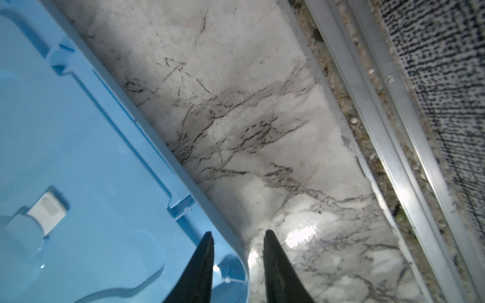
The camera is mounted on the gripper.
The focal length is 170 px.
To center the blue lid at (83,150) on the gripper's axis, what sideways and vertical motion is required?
Go 9.2 centimetres left and 3.7 centimetres up.

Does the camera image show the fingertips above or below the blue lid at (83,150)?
In the camera image, the fingertips are below the blue lid at (83,150).

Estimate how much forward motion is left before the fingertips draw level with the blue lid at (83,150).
Roughly 3.1 centimetres ahead of the tips.

